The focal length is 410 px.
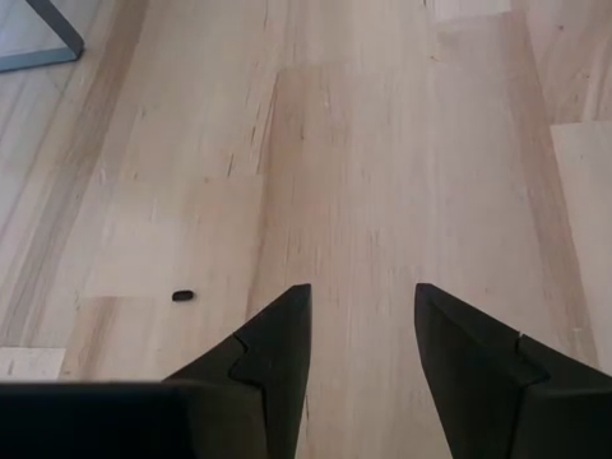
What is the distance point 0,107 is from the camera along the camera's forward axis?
0.310 meters

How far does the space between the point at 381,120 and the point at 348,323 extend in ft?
0.347

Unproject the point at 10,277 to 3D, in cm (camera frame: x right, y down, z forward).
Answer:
(-16.4, 2.7, 23.6)

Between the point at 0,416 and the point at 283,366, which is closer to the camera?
the point at 0,416

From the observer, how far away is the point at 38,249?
0.240 meters

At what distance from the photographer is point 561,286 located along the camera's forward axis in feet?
0.510

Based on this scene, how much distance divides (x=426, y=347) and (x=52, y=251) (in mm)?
221

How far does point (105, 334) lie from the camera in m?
0.204

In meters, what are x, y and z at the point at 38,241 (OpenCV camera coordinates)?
(-0.152, 0.007, 0.243)

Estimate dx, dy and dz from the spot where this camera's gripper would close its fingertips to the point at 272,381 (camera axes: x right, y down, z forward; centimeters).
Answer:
(-2.1, 0.4, -4.4)

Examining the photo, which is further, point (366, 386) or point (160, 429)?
point (366, 386)

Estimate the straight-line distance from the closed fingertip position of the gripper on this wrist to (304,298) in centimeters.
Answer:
2.1

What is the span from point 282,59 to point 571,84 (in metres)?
0.158

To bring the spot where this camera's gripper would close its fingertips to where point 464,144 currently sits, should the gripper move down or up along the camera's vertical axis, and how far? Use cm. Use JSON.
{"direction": "up", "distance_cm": 6.0}

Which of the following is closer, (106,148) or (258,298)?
(258,298)

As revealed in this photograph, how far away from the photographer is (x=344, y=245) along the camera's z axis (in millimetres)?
188

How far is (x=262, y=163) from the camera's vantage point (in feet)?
0.727

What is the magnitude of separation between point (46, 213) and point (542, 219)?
0.872 ft

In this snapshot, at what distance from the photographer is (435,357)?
88mm

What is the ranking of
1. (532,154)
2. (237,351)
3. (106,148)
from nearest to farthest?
1. (237,351)
2. (532,154)
3. (106,148)

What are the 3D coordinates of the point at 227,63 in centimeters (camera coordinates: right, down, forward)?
(-4.9, -10.5, 26.4)

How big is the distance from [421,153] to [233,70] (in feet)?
0.437

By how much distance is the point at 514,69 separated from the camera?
0.667ft

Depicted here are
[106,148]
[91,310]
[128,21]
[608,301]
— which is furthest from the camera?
[128,21]

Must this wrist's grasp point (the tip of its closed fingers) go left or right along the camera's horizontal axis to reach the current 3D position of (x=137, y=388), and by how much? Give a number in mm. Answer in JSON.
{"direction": "left", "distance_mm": 31}

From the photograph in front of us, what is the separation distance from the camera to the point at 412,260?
0.579 feet

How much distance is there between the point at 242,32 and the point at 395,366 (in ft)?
0.748
